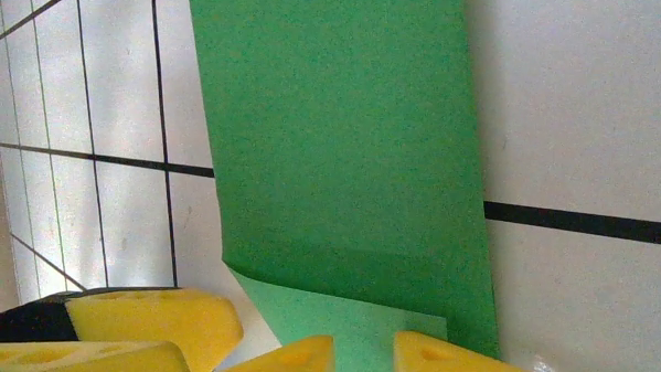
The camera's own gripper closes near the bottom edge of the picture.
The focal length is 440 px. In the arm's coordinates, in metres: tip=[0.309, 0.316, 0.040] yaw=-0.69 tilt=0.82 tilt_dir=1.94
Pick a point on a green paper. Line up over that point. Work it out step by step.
Green paper: at (329, 28)
Spot straight below the gripper: (422, 325)
Offset right in the picture ≈ -0.029 m
Offset up in the picture ≈ 0.078 m
Picture right, in the arm's axes = (cos(yaw), sin(yaw)) = (cos(-0.69), sin(-0.69)) = (0.771, -0.637)
Picture up, in the arm's axes = (-sin(yaw), cos(yaw)) = (0.637, 0.771)
Move = offset right × picture right + offset up × picture up = -0.029 × (0.771, -0.637) + 0.078 × (0.637, 0.771) = (0.027, 0.079) m
Goal = tip + move = (0.309, 0.316) + (0.027, 0.079) = (0.336, 0.395) m
Length of the move = √(0.027² + 0.079²) = 0.083 m
Lined up before moving (within 0.02 m)? 0.083 ≥ 0.02, so no
